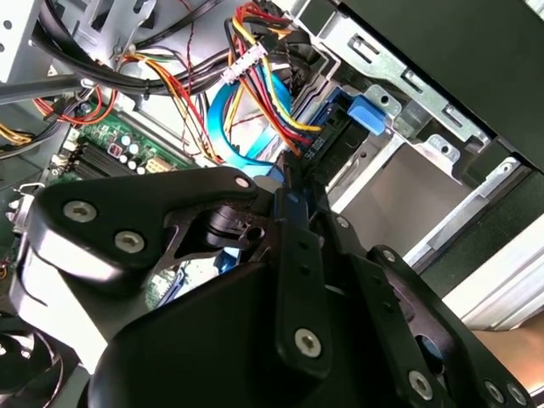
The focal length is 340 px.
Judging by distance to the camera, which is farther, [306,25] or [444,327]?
[306,25]

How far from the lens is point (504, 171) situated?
0.471 ft

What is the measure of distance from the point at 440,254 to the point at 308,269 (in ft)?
0.329

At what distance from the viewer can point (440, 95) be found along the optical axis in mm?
132

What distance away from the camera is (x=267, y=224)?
0.108 m

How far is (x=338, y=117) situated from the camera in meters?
0.156

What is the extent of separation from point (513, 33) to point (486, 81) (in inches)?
0.66

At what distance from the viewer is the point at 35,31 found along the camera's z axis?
0.173 m

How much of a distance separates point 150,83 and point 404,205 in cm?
20.0

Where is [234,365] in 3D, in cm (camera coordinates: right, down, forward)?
(-0.7, 3.0, 6.2)

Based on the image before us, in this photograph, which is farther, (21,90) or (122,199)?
(21,90)

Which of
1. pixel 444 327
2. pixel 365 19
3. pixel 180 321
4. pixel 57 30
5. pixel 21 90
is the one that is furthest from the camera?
pixel 21 90

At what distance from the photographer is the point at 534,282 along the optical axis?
0.361 m

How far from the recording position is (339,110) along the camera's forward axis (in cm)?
15.5

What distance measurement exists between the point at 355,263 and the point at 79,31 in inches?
9.73

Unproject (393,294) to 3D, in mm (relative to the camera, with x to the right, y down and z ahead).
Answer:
(34, 25, 91)

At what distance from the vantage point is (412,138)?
0.153 meters
